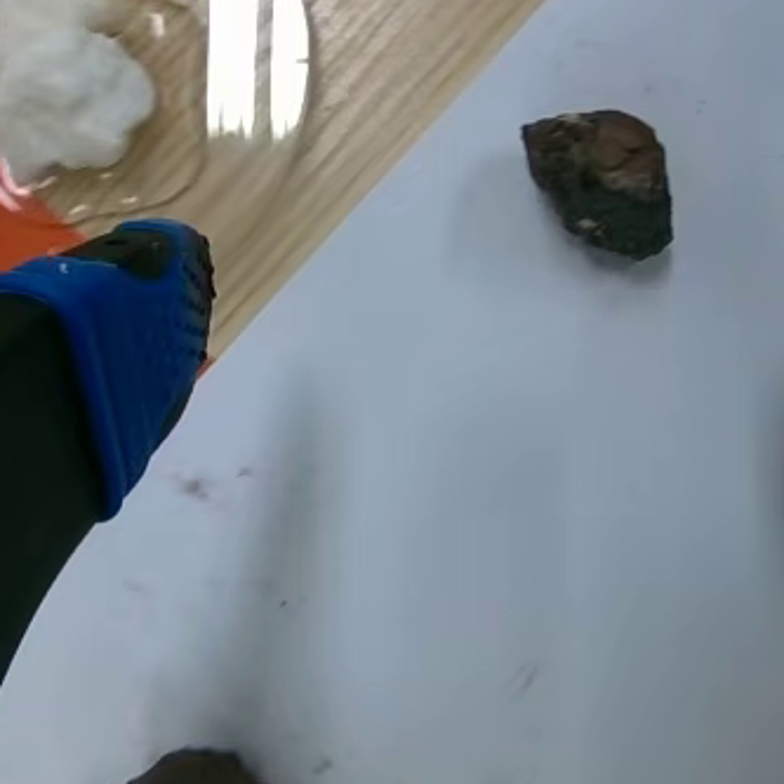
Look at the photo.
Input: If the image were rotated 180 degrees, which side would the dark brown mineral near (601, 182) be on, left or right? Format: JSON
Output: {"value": "left"}
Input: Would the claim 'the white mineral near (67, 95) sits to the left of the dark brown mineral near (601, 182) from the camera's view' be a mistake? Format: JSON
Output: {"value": "no"}
